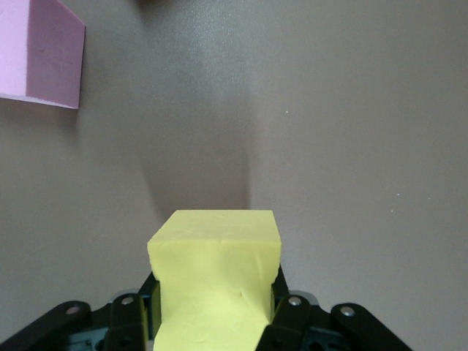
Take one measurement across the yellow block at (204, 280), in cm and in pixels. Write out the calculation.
Physical size ≈ 5.4 cm
Opposite edges: (159, 280), (273, 280)
Size in pixels = 273 - 159 = 114 px
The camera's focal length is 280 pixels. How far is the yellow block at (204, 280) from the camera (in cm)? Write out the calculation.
Distance = focal length · physical size / size in pixels = 280 · 5.4 / 114 = 13.3 cm
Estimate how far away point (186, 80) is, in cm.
21.4
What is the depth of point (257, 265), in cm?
13.1
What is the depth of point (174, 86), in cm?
21.4
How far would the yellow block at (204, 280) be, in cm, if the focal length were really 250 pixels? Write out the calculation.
Distance = focal length · physical size / size in pixels = 250 · 5.4 / 114 = 11.8 cm
